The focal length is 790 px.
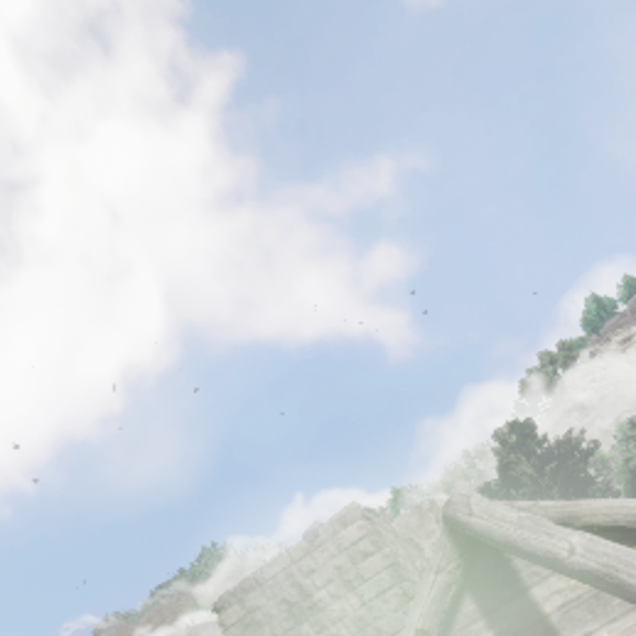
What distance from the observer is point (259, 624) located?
16.9 m

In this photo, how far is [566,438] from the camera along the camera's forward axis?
194 feet

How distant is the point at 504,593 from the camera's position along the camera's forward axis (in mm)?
8512

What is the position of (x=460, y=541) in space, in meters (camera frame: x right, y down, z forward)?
(1.56, 2.55, 8.66)

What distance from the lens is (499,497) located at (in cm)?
6198

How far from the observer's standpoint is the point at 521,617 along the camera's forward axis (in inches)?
329

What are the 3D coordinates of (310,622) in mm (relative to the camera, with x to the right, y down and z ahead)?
(-136, 6824, 16507)

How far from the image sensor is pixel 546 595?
8.35 m

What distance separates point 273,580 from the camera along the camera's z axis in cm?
1720

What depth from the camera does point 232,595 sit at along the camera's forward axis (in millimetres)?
17384

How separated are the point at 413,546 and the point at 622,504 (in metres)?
13.3

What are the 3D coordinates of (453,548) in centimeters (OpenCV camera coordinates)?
(149, 264, 865)

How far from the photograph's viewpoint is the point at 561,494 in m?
59.0

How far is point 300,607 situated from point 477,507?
9.68 m
